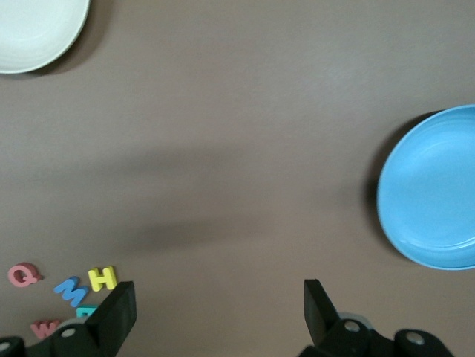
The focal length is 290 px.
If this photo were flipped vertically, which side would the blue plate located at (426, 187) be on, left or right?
Right

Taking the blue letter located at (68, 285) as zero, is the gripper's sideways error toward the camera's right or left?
Right

